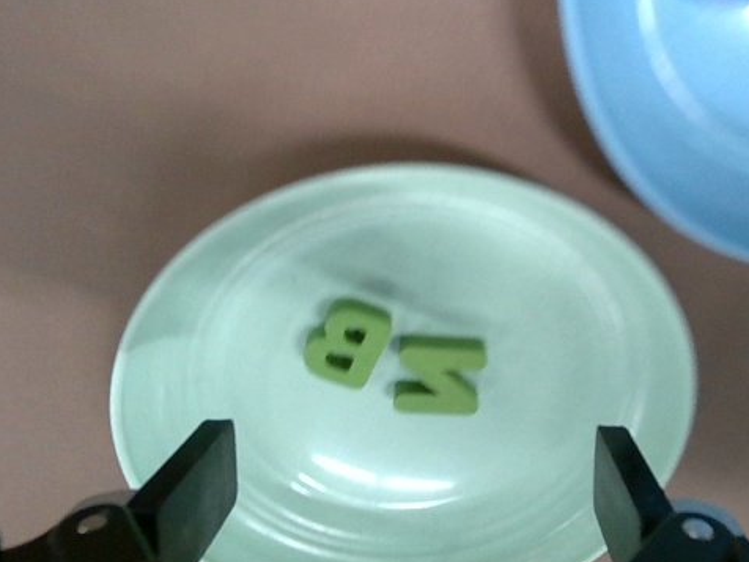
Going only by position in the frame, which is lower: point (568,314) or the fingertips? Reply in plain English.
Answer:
The fingertips are lower in the frame.
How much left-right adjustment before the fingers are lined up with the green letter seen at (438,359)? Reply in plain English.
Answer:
From here, 0.005 m to the right.
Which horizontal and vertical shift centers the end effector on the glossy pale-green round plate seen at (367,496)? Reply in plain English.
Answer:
Roughly 0.024 m to the left and 0.051 m down.
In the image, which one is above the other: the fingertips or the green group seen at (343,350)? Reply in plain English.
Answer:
The green group seen at (343,350) appears above the fingertips in the image.
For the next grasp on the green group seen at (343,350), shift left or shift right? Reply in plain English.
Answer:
Should be left.
